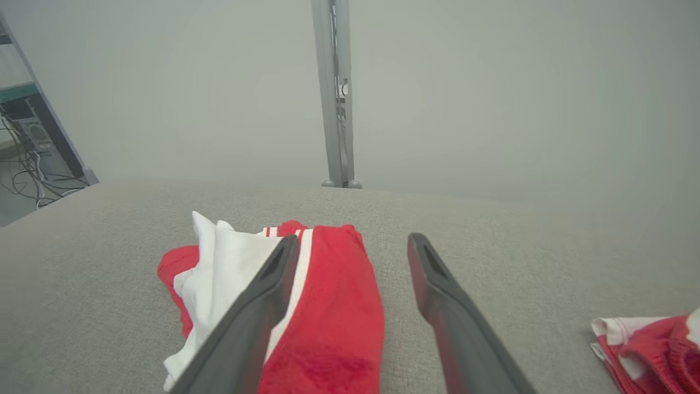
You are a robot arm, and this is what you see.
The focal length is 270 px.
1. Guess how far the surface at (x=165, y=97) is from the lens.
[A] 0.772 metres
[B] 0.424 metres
[A]
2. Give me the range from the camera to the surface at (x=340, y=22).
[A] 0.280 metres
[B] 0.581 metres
[B]
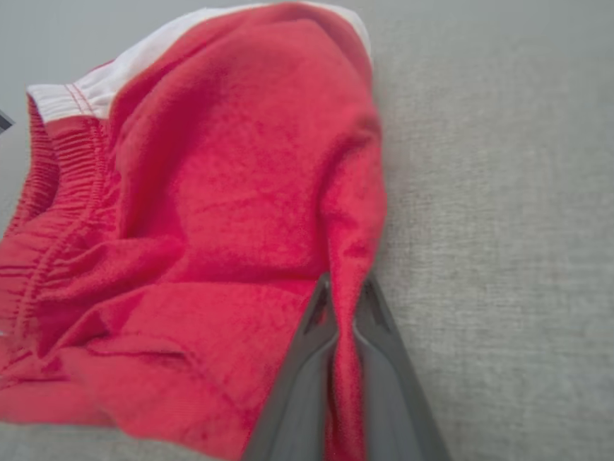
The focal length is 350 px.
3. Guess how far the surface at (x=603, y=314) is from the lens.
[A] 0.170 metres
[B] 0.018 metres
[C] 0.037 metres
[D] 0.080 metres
[D]
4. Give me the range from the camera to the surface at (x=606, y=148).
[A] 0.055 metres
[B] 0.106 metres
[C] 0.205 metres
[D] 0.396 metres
[B]
